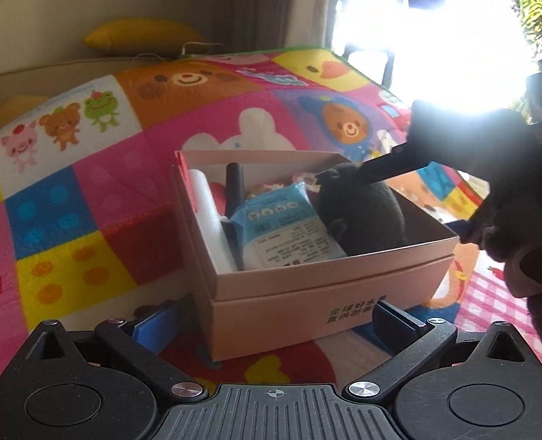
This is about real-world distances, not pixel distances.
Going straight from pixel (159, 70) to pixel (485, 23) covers 209.5 cm.
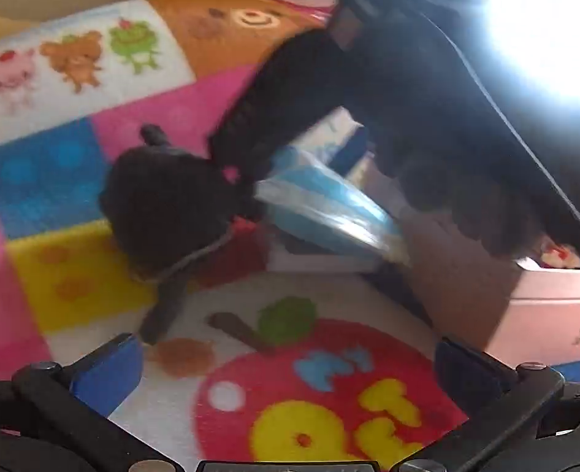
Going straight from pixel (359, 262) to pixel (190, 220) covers 11.2 cm.
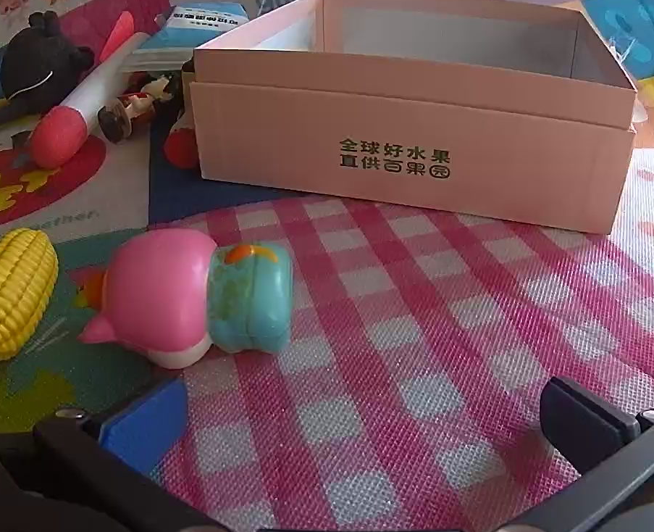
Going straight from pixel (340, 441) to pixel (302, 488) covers 1.8 cm.
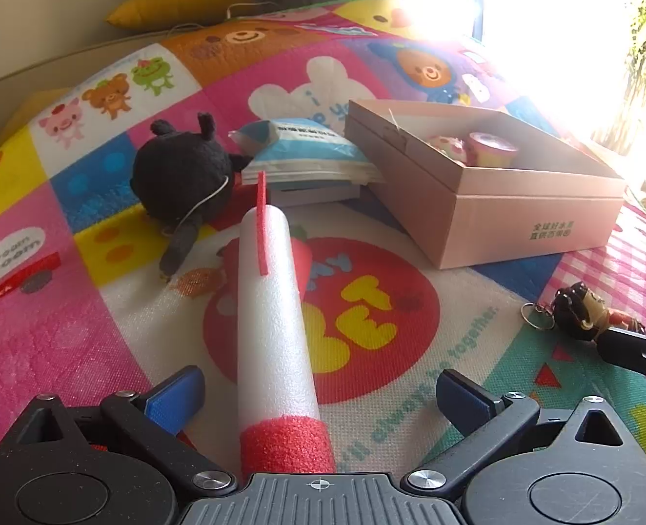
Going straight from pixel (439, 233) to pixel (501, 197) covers 4.6 cm.
